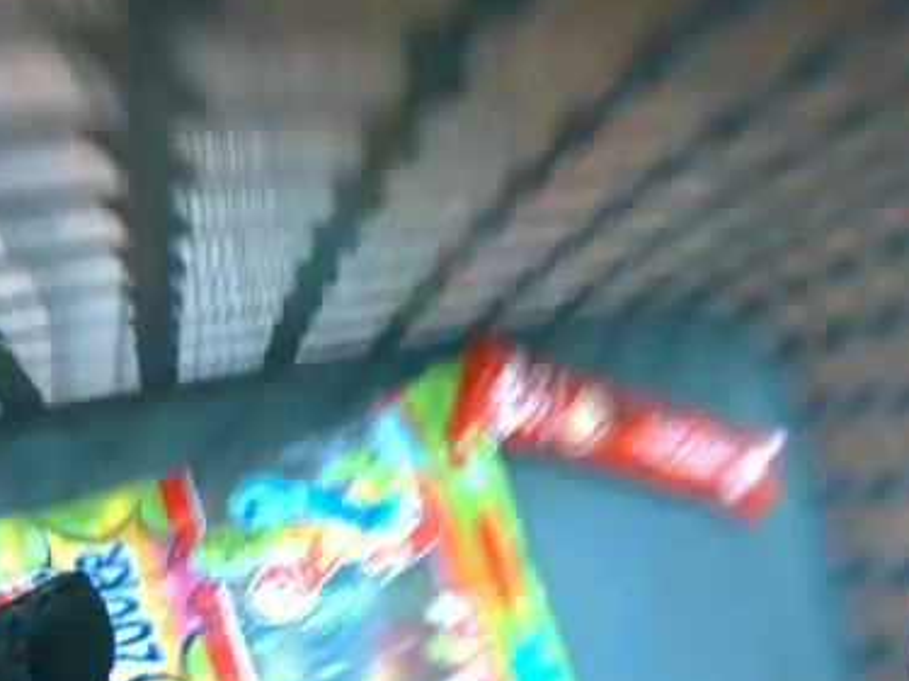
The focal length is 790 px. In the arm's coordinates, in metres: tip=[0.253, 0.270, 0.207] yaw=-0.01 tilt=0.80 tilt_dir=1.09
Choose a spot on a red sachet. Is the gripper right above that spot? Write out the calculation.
Red sachet: at (551, 408)
Spot straight below the gripper: (282, 557)
Offset right in the picture: about 0.097 m
Offset up in the picture: about 0.055 m
Picture right, in the arm's axes = (cos(yaw), sin(yaw)) = (cos(-0.01), sin(-0.01)) = (1.000, -0.010)
Picture up, in the arm's axes = (-sin(yaw), cos(yaw)) = (0.010, 1.000)
Move = offset right * picture right + offset up * picture up = 0.097 * (1.000, -0.010) + 0.055 * (0.010, 1.000) = (0.098, 0.054) m
New position = tip + move = (0.253, 0.270) + (0.098, 0.054) = (0.351, 0.324) m
Distance to move = sqrt(0.098^2 + 0.054^2) = 0.112 m
Lined up (within 0.02 m)? 0.112 >= 0.02, so no
